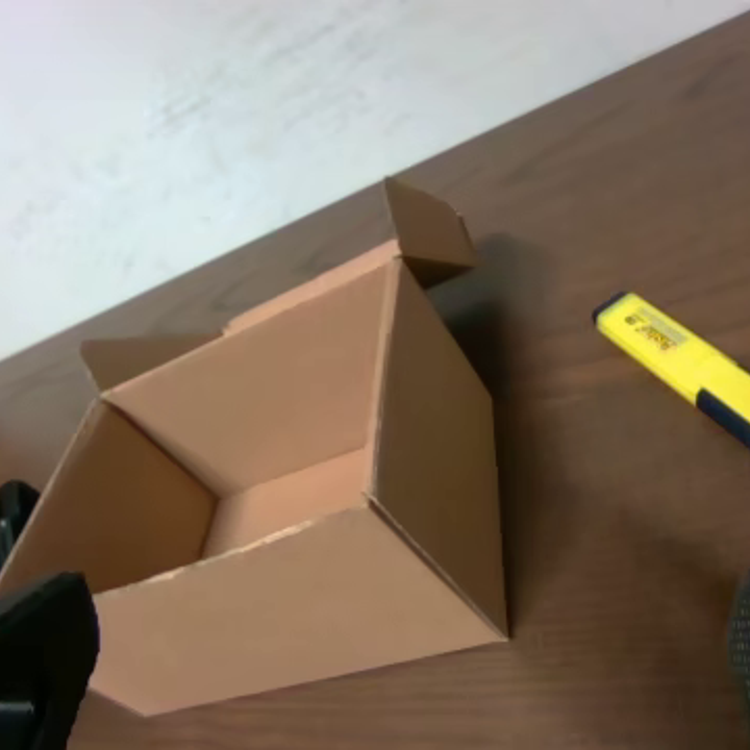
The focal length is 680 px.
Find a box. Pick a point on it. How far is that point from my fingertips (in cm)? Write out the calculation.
Where the fingertips would meet: at (402, 620), depth ≈ 9.5 cm
Box: at (269, 509), depth ≈ 38.8 cm
Ahead = object depth − fingertip depth = 38.8 − 9.5 = 29.3 cm
Right of the fingertips ≈ -7.7 cm
Down from the fingertips ≈ 4.4 cm
Distance = √(ahead² + right² + down²) = √(29.3² + (-7.7)² + 4.4²) = 30.6 cm
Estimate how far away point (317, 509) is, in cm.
36.4
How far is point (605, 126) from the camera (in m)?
0.493
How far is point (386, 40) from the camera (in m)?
0.553
